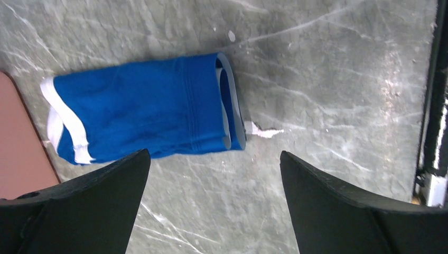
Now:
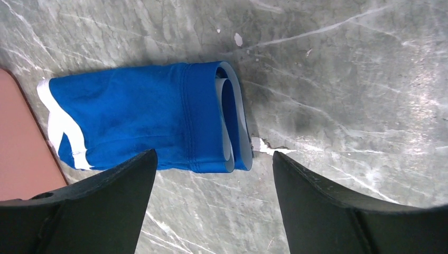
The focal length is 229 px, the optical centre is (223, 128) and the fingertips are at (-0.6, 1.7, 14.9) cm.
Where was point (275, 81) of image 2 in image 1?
[263, 70]
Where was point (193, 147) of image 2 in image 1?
[196, 127]
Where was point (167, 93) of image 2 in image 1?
[171, 82]
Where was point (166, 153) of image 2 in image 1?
[170, 135]
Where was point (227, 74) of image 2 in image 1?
[223, 65]
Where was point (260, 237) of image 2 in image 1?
[253, 217]
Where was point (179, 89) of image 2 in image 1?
[183, 78]
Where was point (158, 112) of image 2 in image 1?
[162, 101]
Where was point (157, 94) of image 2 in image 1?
[162, 84]
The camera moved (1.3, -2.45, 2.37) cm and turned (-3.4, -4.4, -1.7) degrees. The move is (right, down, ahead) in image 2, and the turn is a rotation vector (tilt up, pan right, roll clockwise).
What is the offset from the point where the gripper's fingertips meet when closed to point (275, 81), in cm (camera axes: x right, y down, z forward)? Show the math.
In image 1: (263, 70)
Lens distortion: small
Corrected for the turn = (263, 70) rotated by (3.4, 4.4, 1.7) degrees = (284, 56)
Shift in y = 56 − 81 = -25 px
Pixels from centre = 56 − 128 = -72 px
Depth = (focal length × move down − pixels from centre × move ahead) / shift = (229 × (-2.45) − (-72) × 2.37) / (-25) = (-561.05 − (-170.64)) / (-25) = -390.41 / (-25) = 15.6 cm
Right of the camera = (x − centre x) × depth / focal length = (275 − 223) × 15.6 / 229 = 3.5 cm
Down from the camera = (y − centre y) × depth / focal length = (81 − 128) × 15.6 / 229 = -3.2 cm
Offset = (right, down, depth) − fingertips = (3.5, -3.2, 15.6) − (-0.6, 1.7, 14.9) = (4.1, -4.9, 0.7) cm
Would the fingertips close on that exact spot? no
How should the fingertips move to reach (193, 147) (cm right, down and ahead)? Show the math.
In image 1: (196, 127)
Lens distortion: small
Corrected for the turn = (196, 127) rotated by (3.4, 4.4, 1.7) degrees = (214, 113)
Shift in y = 113 − 147 = -34 px
Pixels from centre = 113 − 128 = -15 px
Depth = (focal length × move down − pixels from centre × move ahead) / shift = (229 × (-2.45) − (-15) × 2.37) / (-34) = (-561.05 − (-35.55)) / (-34) = -525.5 / (-34) = 15.5 cm
Right of the camera = (x − centre x) × depth / focal length = (193 − 223) × 15.5 / 229 = -2.0 cm
Down from the camera = (y − centre y) × depth / focal length = (147 − 128) × 15.5 / 229 = 1.3 cm
Offset = (right, down, depth) − fingertips = (-2.0, 1.3, 15.5) − (-0.6, 1.7, 14.9) = (-1.4, -0.4, 0.6) cm
Would the fingertips close on that exact spot? maybe
